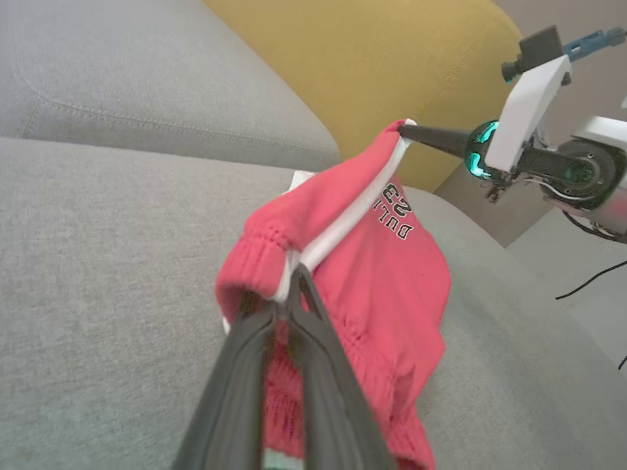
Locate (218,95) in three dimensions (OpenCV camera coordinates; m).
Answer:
(-0.147, -0.216, 0.489)

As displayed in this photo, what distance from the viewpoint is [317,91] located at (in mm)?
773

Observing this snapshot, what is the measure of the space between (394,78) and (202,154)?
0.414 m

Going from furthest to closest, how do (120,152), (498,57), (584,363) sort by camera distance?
(498,57), (584,363), (120,152)

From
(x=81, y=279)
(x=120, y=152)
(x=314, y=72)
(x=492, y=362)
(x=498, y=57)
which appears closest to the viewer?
(x=81, y=279)

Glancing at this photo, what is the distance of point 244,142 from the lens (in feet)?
1.625

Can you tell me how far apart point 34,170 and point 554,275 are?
3.725ft

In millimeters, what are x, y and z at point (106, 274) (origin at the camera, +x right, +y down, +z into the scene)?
(-110, 21, 158)

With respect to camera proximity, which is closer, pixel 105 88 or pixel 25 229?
pixel 25 229

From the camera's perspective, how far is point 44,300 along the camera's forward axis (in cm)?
13.3

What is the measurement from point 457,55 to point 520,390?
1.803 feet

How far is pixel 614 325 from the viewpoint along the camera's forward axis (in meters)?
0.831

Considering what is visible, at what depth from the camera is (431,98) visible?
24.35 inches

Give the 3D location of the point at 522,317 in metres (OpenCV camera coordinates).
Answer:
(0.252, 0.100, 0.400)

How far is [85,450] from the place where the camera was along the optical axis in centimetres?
10.4

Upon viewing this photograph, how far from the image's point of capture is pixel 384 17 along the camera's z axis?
660mm

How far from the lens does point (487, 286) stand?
1.344 ft

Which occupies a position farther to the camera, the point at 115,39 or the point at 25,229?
the point at 115,39

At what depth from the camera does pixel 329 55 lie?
749 mm

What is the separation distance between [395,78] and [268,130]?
0.952ft

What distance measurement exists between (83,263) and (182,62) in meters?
0.452

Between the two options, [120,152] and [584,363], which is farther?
[584,363]

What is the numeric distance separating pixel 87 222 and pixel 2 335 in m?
0.081
